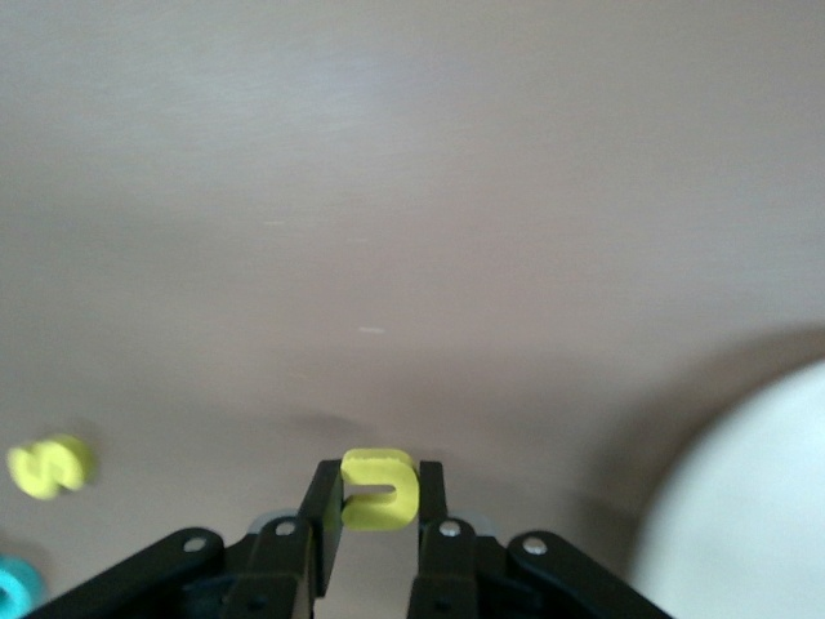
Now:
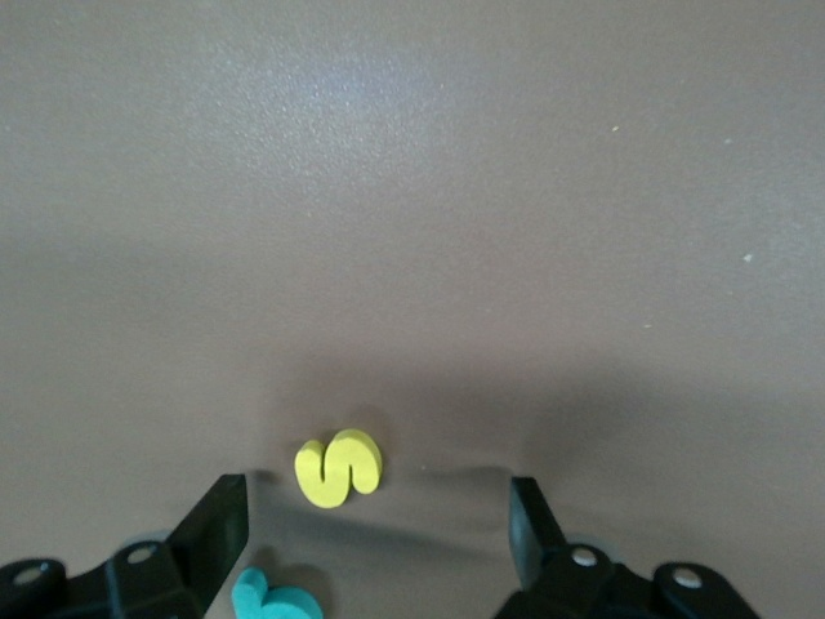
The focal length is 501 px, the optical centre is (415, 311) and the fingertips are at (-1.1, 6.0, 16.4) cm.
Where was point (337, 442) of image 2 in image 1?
[44, 446]
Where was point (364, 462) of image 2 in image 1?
[69, 465]
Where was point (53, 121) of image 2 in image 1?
out of view
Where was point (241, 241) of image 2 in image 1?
out of view
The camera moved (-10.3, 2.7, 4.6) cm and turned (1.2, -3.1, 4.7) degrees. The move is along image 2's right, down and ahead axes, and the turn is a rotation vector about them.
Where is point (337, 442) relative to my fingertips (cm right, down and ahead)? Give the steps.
In image 1: (44, 446)
Lens distortion: small
Without the rotation = (44, 446) rotated by (-1.2, 3.1, -4.7) degrees = (94, 480)
Disparity in x = 94 - 337 = -243 px
Pixels from centre = 94 - 415 = -321 px
Depth = (focal length · move right - pixels from centre · move ahead) / disparity = (501 · (-10.3) - (-321) · 4.6) / (-243) = (-5160.3 - (-1476.6)) / (-243) = -3683.7 / (-243) = 15.2 cm
Right of the camera = (x - centre x) · depth / focal length = (337 - 415) · 15.2 / 501 = -2.4 cm
Down from the camera = (y - centre y) · depth / focal length = (442 - 311) · 15.2 / 501 = 4.0 cm
From the fingertips = (right, down, depth) - fingertips = (-2.4, 4.0, 15.2) - (-1.1, 6.0, 16.4) = (-1.3, -2.0, -1.2) cm
Between the fingers? no
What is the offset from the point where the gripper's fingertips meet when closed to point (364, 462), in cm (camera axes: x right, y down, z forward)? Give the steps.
In image 1: (69, 465)
Lens distortion: small
Without the rotation = (69, 465) rotated by (-1.2, 3.1, -4.7) degrees = (119, 497)
Disparity in x = 119 - 364 = -245 px
Pixels from centre = 119 - 415 = -296 px
Depth = (focal length · move right - pixels from centre · move ahead) / disparity = (501 · (-10.3) - (-296) · 4.6) / (-245) = (-5160.3 - (-1361.6)) / (-245) = -3798.7 / (-245) = 15.5 cm
Right of the camera = (x - centre x) · depth / focal length = (364 - 415) · 15.5 / 501 = -1.6 cm
Down from the camera = (y - centre y) · depth / focal length = (462 - 311) · 15.5 / 501 = 4.7 cm
From the fingertips = (right, down, depth) - fingertips = (-1.6, 4.7, 15.5) - (-1.1, 6.0, 16.4) = (-0.5, -1.3, -0.9) cm
Between the fingers? maybe
